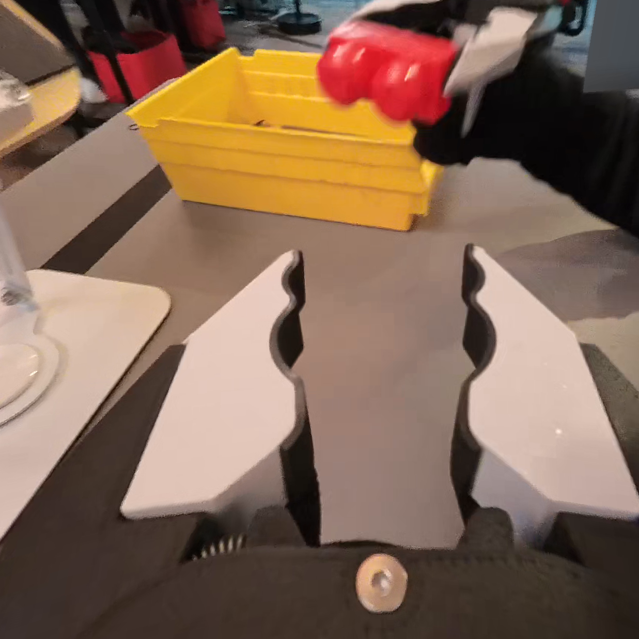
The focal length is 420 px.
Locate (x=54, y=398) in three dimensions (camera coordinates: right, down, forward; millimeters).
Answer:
(-181, 53, 332)

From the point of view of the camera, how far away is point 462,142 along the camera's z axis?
11.39 inches

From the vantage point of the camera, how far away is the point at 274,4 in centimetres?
374.1

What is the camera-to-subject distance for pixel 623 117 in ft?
0.95

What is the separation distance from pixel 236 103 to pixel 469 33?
37.9 centimetres

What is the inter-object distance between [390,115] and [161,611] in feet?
0.64

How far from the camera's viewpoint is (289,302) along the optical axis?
106 mm

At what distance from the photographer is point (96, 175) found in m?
0.55

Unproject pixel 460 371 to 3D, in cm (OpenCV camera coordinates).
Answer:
(10.9, 3.8, 30.6)

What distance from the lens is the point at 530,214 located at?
42.1 centimetres

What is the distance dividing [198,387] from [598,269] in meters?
0.40

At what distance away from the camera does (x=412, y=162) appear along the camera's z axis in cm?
34.2

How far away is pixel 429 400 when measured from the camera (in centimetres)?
29.4

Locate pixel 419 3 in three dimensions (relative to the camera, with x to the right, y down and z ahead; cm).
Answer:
(6.0, -18.6, 22.7)

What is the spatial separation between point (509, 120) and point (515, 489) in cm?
30.2

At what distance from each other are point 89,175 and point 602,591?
0.63m

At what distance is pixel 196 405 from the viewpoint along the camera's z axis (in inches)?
3.25
